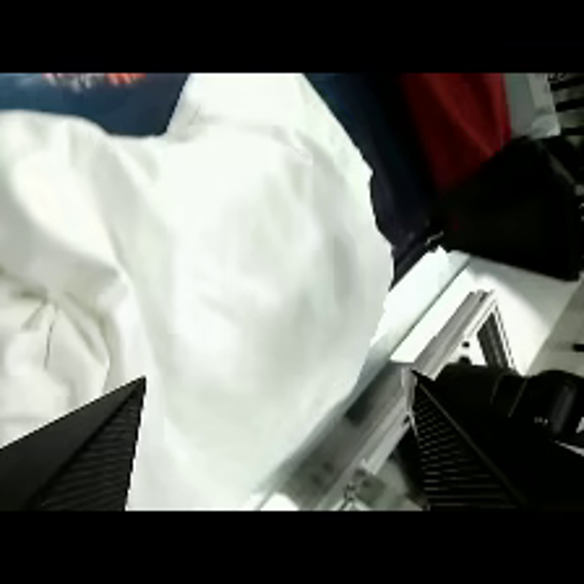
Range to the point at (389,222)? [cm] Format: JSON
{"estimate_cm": 67.4}
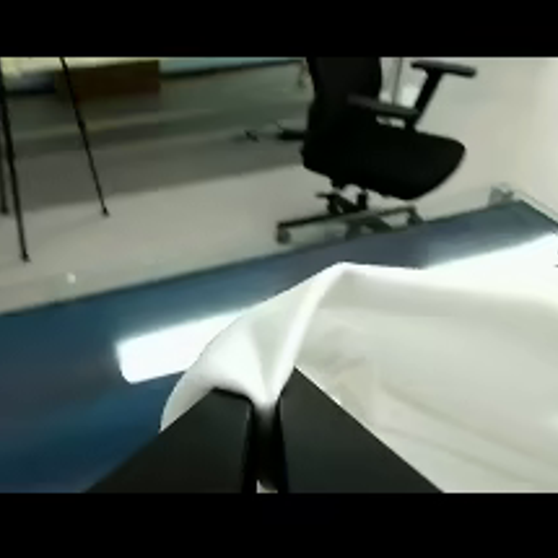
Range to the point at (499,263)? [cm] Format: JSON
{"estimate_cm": 120.8}
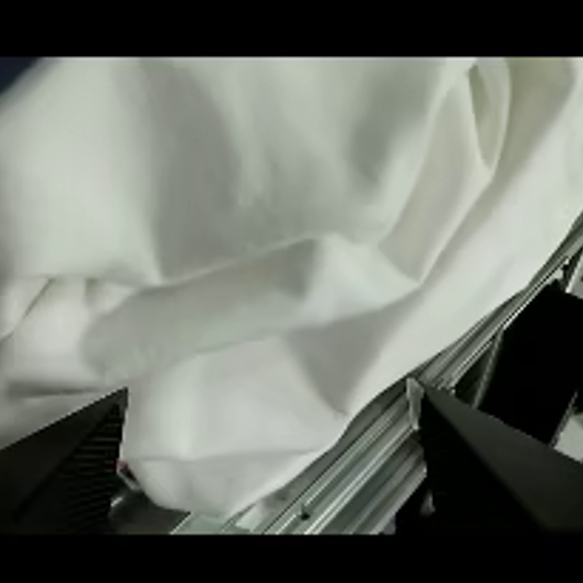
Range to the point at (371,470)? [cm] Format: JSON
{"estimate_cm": 48.5}
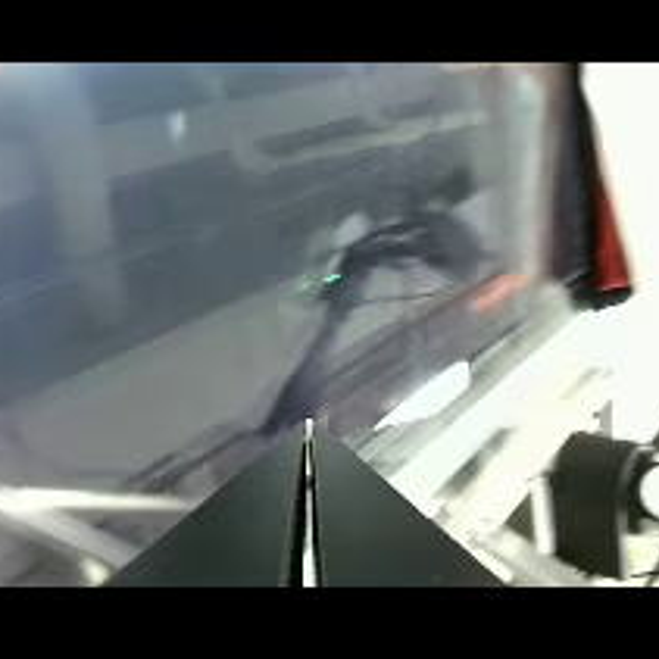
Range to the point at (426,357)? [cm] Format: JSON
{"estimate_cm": 60.4}
